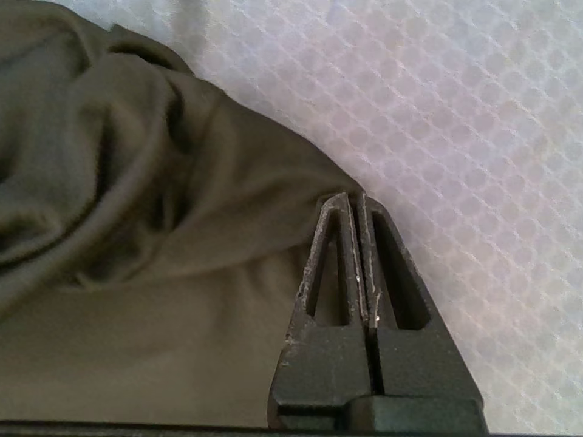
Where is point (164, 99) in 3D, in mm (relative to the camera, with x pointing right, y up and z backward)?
(-39, 37, -124)

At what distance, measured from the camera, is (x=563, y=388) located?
0.15m

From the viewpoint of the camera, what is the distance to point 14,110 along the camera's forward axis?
0.13 m

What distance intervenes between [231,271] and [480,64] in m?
0.12

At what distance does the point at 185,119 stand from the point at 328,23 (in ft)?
0.21

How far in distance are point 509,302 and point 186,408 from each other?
126mm

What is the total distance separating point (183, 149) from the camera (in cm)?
13.0

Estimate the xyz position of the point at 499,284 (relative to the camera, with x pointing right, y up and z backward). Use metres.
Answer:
(0.080, -0.025, -0.144)

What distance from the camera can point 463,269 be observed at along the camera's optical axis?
0.14 meters

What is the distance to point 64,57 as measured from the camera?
0.430 feet

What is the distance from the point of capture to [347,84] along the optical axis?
14.5 centimetres

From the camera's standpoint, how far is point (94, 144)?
123mm

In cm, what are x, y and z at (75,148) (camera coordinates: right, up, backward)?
(-6.5, 2.1, -12.2)

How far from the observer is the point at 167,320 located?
0.14 m

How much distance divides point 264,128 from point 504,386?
13.3cm

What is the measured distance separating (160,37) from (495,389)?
185mm

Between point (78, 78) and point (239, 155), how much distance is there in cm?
5.5

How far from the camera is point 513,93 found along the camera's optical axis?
136 mm
